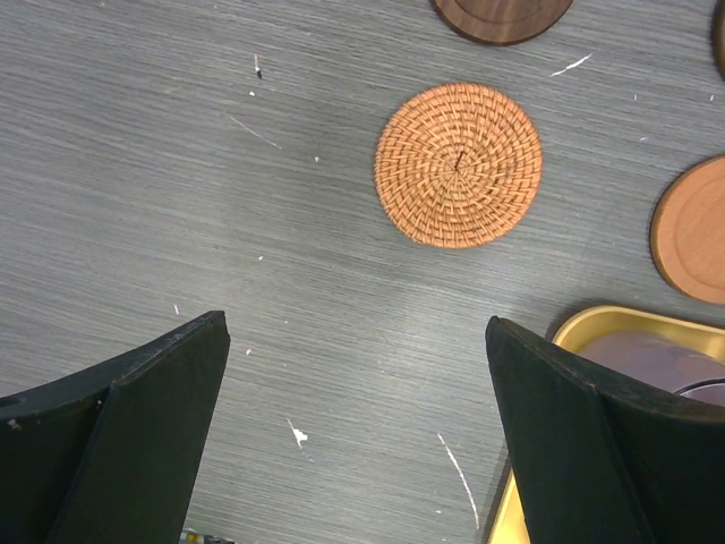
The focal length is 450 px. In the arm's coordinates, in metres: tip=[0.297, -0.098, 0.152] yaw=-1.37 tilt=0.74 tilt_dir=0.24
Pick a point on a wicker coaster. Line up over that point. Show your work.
Wicker coaster: pixel (459, 152)
Spot straight below the gripper: (365, 271)
Error right in the picture: about 0.055 m
Error up in the picture: about 0.074 m
Picture right, in the arm's axes = (cos(yaw), sin(yaw)) = (cos(-1.37), sin(-1.37)) = (0.199, -0.980)
Picture up, in the arm's axes = (-sin(yaw), cos(yaw)) = (0.980, 0.199)
Move = error right * picture right + error up * picture up = 0.055 * (0.199, -0.980) + 0.074 * (0.980, 0.199) = (0.083, -0.039) m
Goal = tip + move = (0.297, -0.098) + (0.083, -0.039) = (0.380, -0.137) m
Distance to move = sqrt(0.083^2 + (-0.039)^2) = 0.092 m
Lined up already (within 0.02 m)? 0.092 >= 0.02, so no
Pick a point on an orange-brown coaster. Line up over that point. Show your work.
Orange-brown coaster: pixel (688, 223)
Spot straight below the gripper: (365, 271)
Error right in the picture: about 0.193 m
Error up in the picture: about 0.034 m
Picture right, in the arm's axes = (cos(yaw), sin(yaw)) = (cos(-1.37), sin(-1.37)) = (0.199, -0.980)
Picture up, in the arm's axes = (-sin(yaw), cos(yaw)) = (0.980, 0.199)
Move = error right * picture right + error up * picture up = 0.193 * (0.199, -0.980) + 0.034 * (0.980, 0.199) = (0.072, -0.182) m
Goal = tip + move = (0.297, -0.098) + (0.072, -0.182) = (0.369, -0.280) m
Distance to move = sqrt(0.072^2 + (-0.182)^2) = 0.196 m
Lined up already (within 0.02 m)? 0.196 >= 0.02, so no
